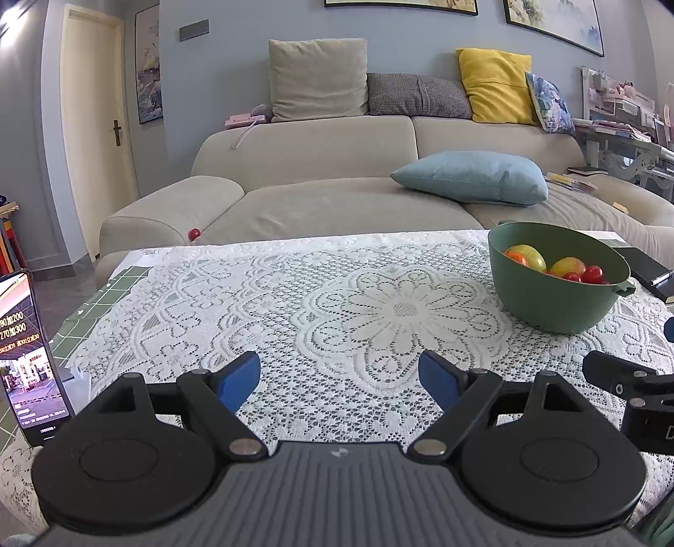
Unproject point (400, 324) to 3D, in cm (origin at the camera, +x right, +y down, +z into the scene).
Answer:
(6.9, 4.8, 34.6)

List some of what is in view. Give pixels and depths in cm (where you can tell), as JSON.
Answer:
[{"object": "single cherry tomato", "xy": [194, 234], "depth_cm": 76.4}, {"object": "phone", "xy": [25, 362]}]

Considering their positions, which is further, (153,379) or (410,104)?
(410,104)

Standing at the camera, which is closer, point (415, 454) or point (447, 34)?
point (415, 454)

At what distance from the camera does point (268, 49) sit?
1188 mm

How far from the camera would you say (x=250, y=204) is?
90.9cm

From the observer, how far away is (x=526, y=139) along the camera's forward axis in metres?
1.20

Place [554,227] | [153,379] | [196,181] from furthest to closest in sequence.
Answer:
[196,181], [554,227], [153,379]

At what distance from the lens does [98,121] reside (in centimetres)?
178.3

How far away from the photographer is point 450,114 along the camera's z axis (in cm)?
122.1

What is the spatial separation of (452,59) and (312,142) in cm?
85.9

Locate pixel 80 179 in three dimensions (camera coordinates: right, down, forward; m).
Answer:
(-1.957, -0.770, 1.681)

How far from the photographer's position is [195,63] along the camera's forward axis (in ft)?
3.91

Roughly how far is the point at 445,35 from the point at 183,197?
1433mm

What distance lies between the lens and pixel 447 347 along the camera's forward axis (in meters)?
0.30

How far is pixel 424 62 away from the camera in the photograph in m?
1.22

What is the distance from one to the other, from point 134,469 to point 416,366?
0.882 feet

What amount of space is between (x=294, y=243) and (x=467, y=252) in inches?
12.58
